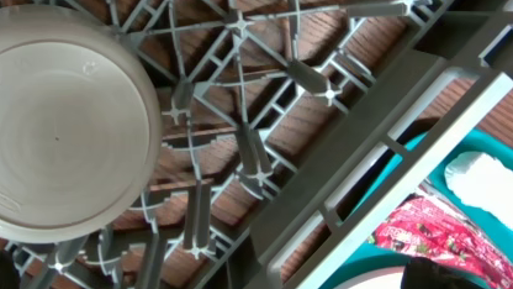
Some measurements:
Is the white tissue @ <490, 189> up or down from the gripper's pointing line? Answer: down
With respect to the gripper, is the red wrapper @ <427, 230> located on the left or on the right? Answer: right
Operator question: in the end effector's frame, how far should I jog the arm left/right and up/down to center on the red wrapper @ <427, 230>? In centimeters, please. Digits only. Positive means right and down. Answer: [16.0, 12.3]
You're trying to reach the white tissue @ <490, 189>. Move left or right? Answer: right
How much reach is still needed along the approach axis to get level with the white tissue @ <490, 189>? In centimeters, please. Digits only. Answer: 15.5
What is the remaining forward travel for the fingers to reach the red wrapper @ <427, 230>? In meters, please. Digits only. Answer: 0.162
